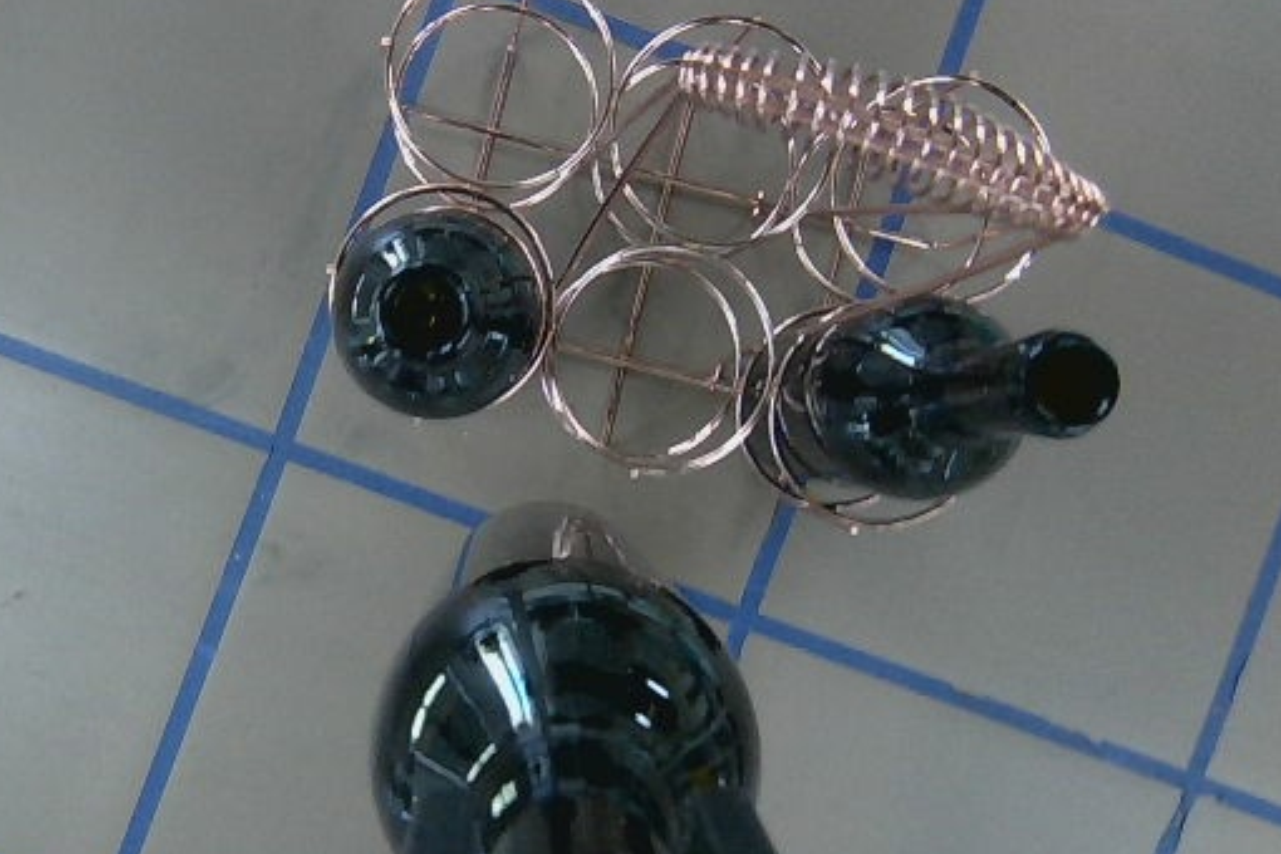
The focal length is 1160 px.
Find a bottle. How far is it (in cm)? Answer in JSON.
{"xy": [440, 297], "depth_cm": 30.1}
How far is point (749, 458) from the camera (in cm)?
51.0
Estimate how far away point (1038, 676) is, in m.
0.567
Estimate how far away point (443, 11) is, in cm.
54.7
